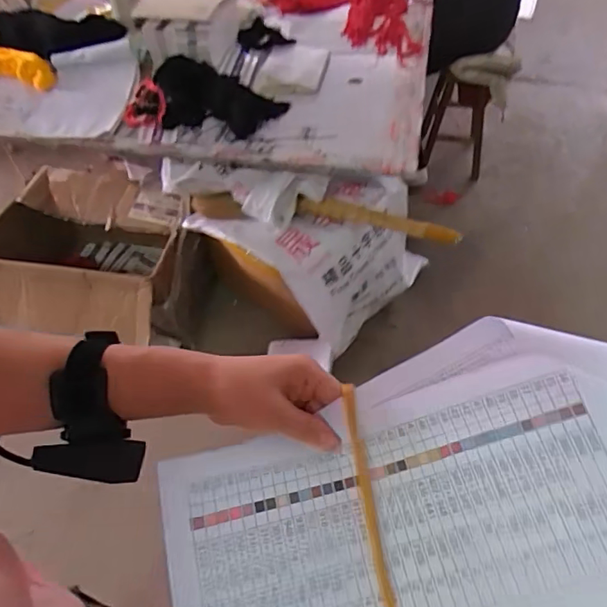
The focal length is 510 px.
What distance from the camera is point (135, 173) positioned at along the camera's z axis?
175.1 cm

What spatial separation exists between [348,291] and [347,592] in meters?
1.016

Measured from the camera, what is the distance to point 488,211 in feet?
6.501

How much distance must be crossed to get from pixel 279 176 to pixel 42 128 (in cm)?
53.9

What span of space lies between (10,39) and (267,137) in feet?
2.658

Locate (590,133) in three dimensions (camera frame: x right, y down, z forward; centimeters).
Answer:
(120.0, -70.9, 201.6)

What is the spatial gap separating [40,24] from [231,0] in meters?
0.532

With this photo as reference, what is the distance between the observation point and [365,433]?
0.351 meters

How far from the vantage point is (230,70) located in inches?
51.11

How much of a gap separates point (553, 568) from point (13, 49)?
1600 millimetres

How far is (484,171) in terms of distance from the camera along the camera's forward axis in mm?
2083

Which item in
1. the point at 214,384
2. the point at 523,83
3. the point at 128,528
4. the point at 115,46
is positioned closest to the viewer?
the point at 214,384

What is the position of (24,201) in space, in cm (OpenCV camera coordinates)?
(-82.8, -30.7, 155.3)

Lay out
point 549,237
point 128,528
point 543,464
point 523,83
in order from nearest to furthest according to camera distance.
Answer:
point 543,464 < point 128,528 < point 549,237 < point 523,83

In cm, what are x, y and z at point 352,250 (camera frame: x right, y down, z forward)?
(12.5, -13.5, 126.7)

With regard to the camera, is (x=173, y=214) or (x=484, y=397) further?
(x=173, y=214)

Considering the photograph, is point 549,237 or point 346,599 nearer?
point 346,599

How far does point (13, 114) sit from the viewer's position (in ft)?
3.932

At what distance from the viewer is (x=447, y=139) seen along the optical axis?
1890mm

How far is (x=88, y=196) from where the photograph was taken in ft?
5.158

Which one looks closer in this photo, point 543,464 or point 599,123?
point 543,464

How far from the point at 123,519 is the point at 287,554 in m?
0.910

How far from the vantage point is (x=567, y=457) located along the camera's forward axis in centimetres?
29.5
